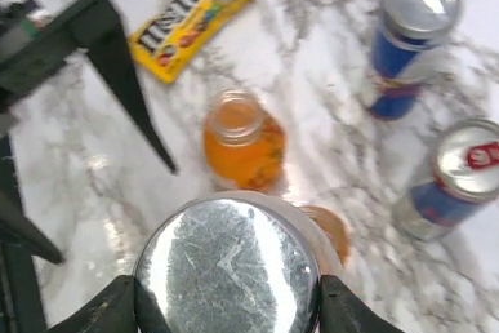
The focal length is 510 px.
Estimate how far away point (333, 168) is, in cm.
44.7
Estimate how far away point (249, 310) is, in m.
0.136
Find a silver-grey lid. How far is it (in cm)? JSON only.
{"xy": [226, 272], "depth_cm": 13.9}
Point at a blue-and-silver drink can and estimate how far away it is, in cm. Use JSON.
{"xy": [420, 14], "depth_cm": 32.6}
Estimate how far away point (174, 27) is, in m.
0.471
